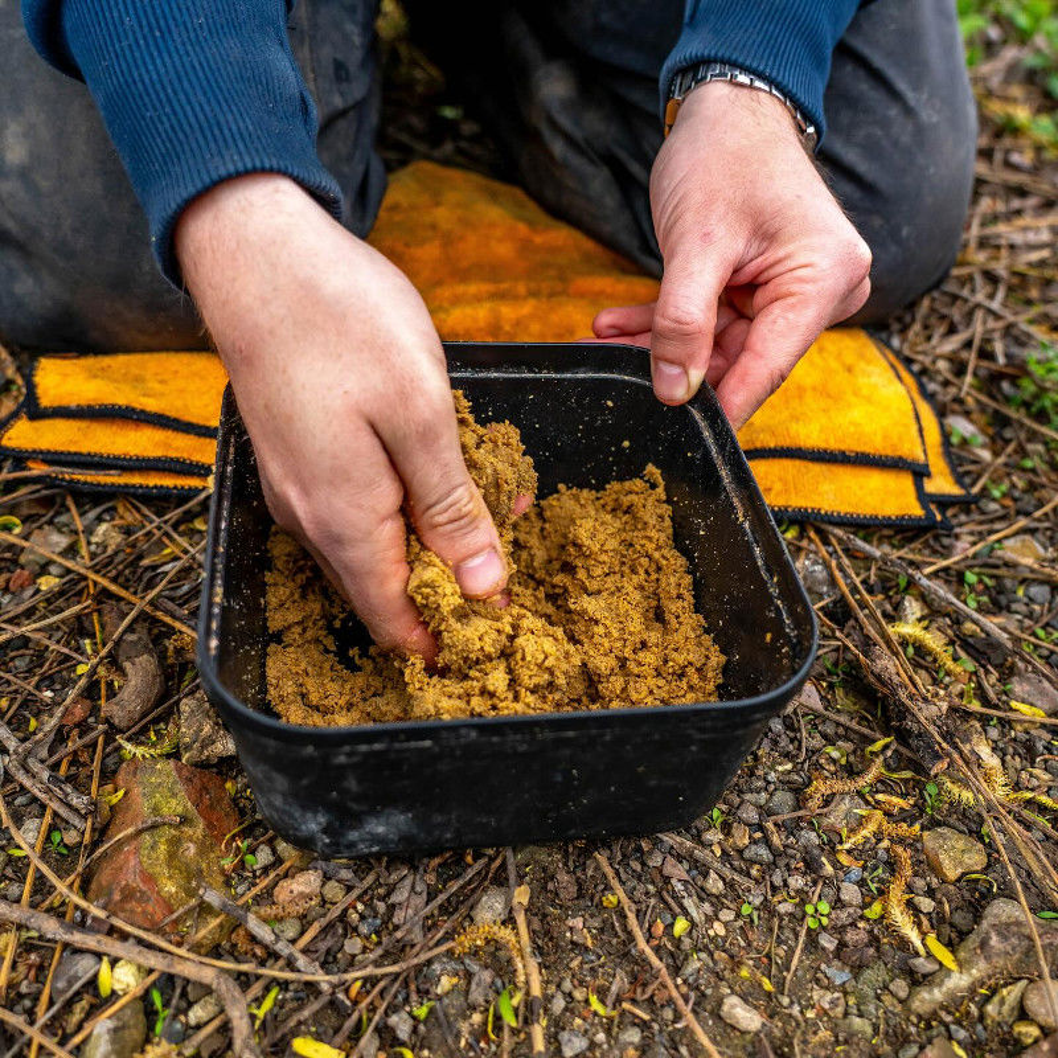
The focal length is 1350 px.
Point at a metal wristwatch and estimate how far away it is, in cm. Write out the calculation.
Position in the image: (734, 78)
Opposite edges: (672, 78), (815, 126)
Apparent size = √((815 - 672)² + (126 - 78)²) = 151 px
Physical size ≈ 6.0 cm
Depth = focal length · physical size / apparent size = 1350 · 6.0 / 151 = 53.6 cm
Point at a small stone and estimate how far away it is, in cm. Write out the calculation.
Position in the image: (165, 847)
Opposite edges: (134, 925), (192, 767)
Apparent size = √((192 - 134)² + (925 - 767)²) = 168 px
Physical size ≈ 5.5 cm
Depth = focal length · physical size / apparent size = 1350 · 5.5 / 168 = 44.2 cm
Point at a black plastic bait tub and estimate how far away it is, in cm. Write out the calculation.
Position in the image: (527, 751)
Opposite edges: (251, 778), (770, 513)
Apparent size = √((770 - 251)² + (778 - 513)²) = 583 px
Physical size ≈ 18.6 cm
Depth = focal length · physical size / apparent size = 1350 · 18.6 / 583 = 43.1 cm
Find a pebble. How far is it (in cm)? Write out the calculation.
Position in the image: (952, 853)
Opposite edges: (922, 843), (987, 865)
Apparent size = √((987 - 922)² + (865 - 843)²) = 69 px
Physical size ≈ 2.4 cm
Depth = focal length · physical size / apparent size = 1350 · 2.4 / 69 = 47.0 cm
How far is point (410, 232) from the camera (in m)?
0.68
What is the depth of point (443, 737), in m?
0.39
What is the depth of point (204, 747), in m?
0.47
